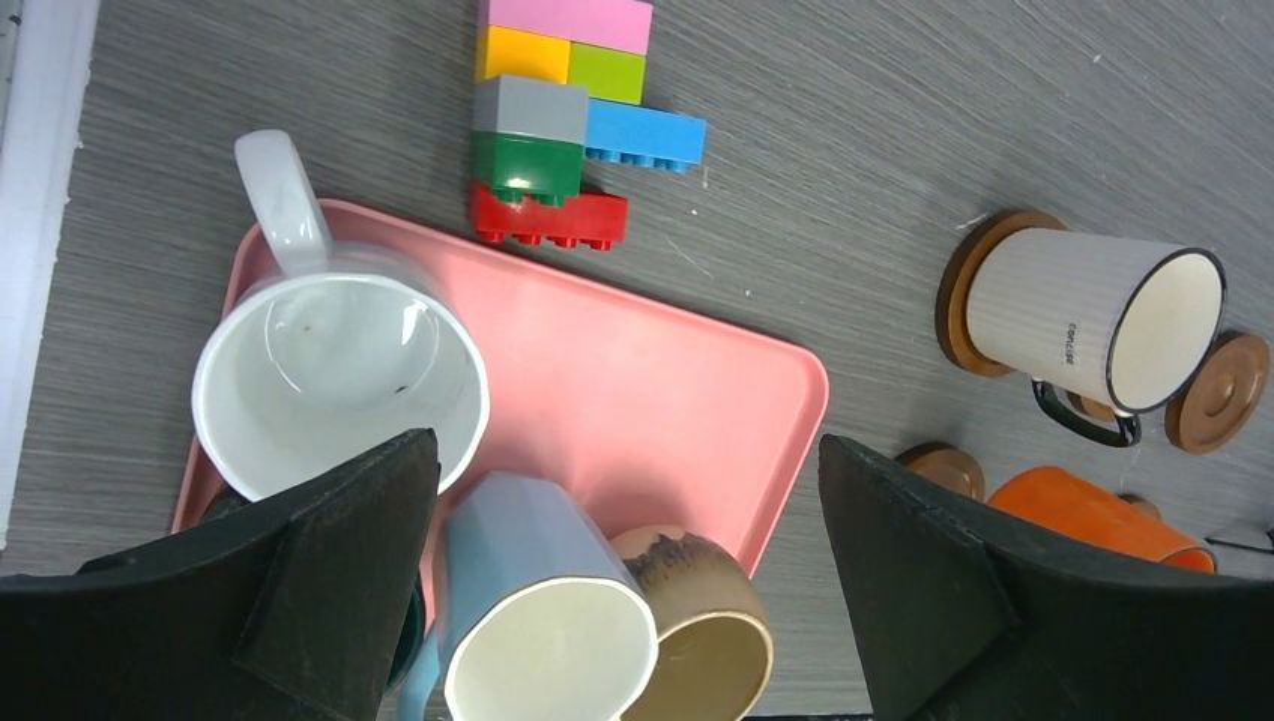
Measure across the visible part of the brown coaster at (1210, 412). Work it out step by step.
Physical size ≈ 11.1 cm
Edges: (1180, 447), (1264, 341)
Size in the image = √((1264 - 1180)² + (447 - 341)²) = 135 px
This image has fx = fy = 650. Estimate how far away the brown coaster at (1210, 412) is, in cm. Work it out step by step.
Depth = focal length × physical size / size in the image = 650 × 11.1 / 135 = 53.4 cm
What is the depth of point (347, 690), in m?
0.10
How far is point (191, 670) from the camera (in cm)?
6.8
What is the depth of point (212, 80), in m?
0.24
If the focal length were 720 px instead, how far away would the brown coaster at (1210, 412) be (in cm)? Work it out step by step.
Depth = focal length × physical size / size in the image = 720 × 11.1 / 135 = 59.2 cm
